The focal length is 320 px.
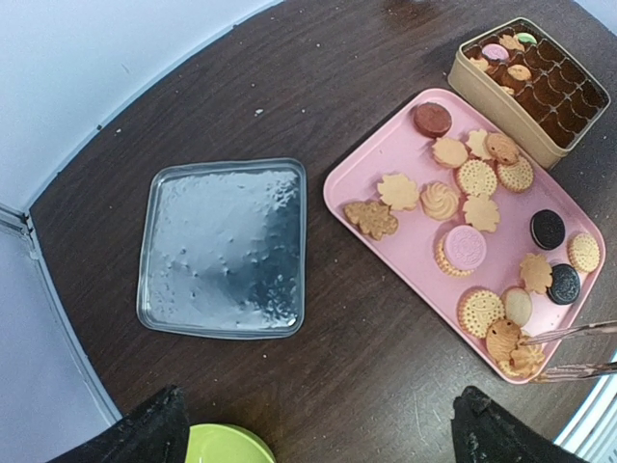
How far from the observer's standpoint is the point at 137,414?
0.070 meters

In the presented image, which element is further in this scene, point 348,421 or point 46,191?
point 46,191

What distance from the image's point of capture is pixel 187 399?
293 mm

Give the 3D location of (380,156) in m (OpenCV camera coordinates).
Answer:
(0.069, -0.093, 0.344)

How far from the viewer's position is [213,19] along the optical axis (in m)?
0.416

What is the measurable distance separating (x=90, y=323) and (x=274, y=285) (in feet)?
0.789

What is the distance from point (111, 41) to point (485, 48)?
0.503 m

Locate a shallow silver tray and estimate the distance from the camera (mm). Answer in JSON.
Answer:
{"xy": [224, 249], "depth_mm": 329}

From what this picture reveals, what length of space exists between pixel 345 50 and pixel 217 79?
18.1 centimetres

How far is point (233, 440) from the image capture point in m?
0.267

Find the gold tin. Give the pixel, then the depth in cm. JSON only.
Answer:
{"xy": [501, 116], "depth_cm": 32.3}

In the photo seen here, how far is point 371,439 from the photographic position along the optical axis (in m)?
0.273

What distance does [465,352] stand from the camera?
288 mm

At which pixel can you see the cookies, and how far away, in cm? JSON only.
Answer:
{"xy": [465, 246], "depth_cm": 29.4}

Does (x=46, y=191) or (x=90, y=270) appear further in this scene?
(x=46, y=191)

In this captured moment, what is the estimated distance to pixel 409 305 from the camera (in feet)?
0.999

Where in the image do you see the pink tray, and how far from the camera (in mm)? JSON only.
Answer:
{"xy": [384, 162], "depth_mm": 341}

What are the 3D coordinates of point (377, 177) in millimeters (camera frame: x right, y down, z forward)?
(64, -68, 337)

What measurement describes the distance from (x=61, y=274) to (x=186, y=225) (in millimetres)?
207

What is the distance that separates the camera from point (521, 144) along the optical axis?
1.059 feet

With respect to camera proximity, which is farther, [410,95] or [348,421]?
[410,95]
